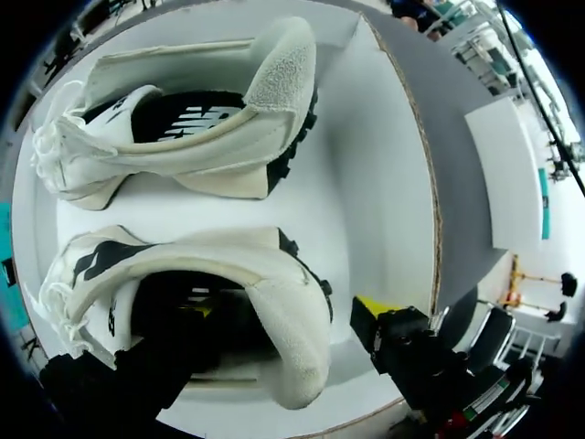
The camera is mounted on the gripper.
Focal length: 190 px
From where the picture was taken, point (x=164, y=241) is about 0.139 m away.
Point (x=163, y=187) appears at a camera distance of 0.139 m.
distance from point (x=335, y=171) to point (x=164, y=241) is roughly 0.162 m
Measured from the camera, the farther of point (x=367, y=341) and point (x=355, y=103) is point (x=355, y=103).
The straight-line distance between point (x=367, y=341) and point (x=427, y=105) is 0.332 m.
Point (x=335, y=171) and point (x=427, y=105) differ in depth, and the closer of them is point (x=335, y=171).
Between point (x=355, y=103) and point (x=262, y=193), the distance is 0.102 m.
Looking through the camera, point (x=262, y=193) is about 0.147 m away.
